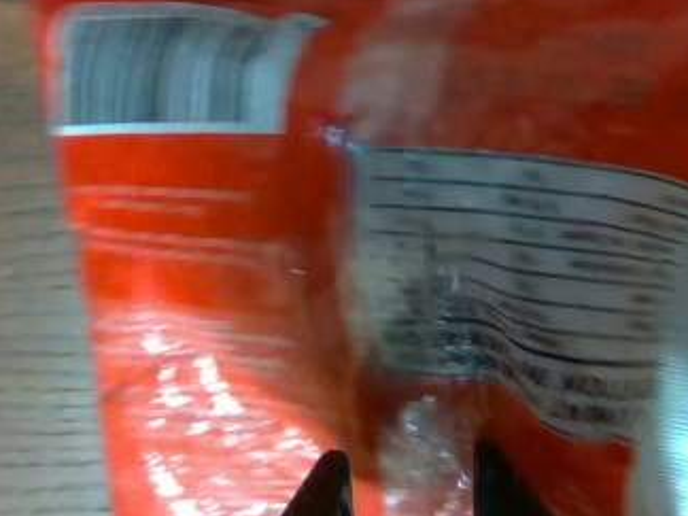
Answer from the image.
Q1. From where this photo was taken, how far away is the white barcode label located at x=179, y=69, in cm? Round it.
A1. The white barcode label located at x=179, y=69 sits about 10cm away.

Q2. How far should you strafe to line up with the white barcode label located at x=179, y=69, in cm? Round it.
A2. Should be 3cm left.

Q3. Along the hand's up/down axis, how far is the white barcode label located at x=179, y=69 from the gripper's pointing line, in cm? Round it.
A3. Nudge it 5cm up.

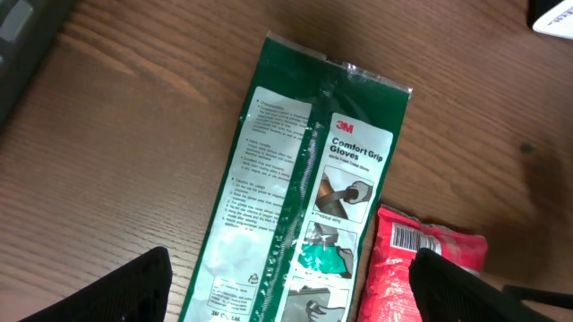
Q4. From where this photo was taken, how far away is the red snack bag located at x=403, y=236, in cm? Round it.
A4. The red snack bag sits about 24cm away.

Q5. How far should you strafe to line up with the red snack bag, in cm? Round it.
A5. Should be 10cm right.

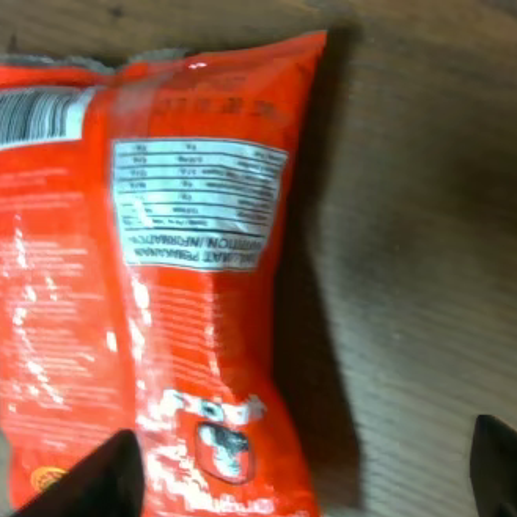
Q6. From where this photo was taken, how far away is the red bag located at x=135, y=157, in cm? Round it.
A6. The red bag sits about 12cm away.

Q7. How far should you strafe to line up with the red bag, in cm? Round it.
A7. Should be 4cm left.

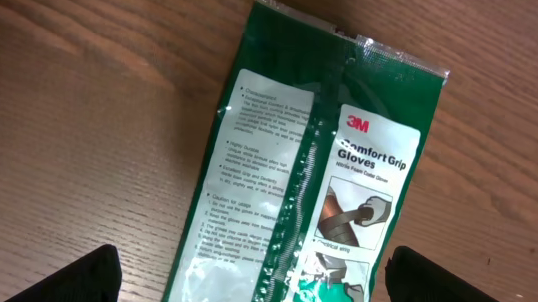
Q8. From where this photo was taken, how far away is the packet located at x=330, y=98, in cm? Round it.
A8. The packet sits about 21cm away.

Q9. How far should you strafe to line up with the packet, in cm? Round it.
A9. Should be 5cm right.

